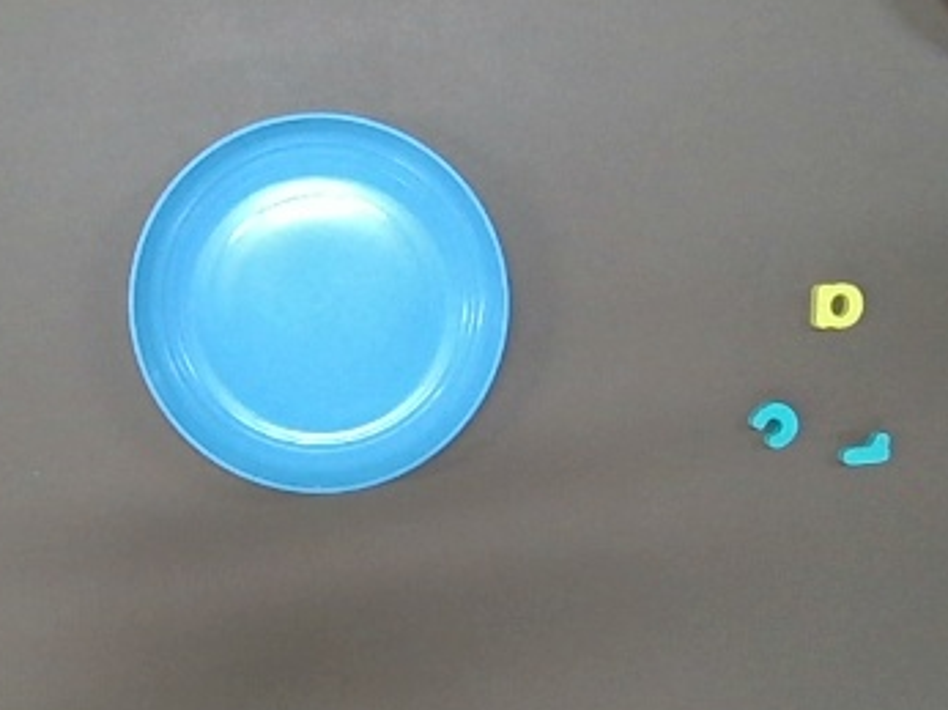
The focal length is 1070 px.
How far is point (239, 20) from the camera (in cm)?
55.9
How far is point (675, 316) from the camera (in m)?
0.58
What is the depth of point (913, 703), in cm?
60.2
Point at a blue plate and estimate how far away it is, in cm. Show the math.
Position in the image: (319, 300)
Edge pixels: (150, 387), (486, 219)
Apparent span = sqrt((486 - 150)^2 + (387 - 219)^2) = 376 px
Real span: about 19.6 cm
Distance from the camera = focal length * real span / apparent span = 1070 * 19.6 / 376 = 55.8 cm
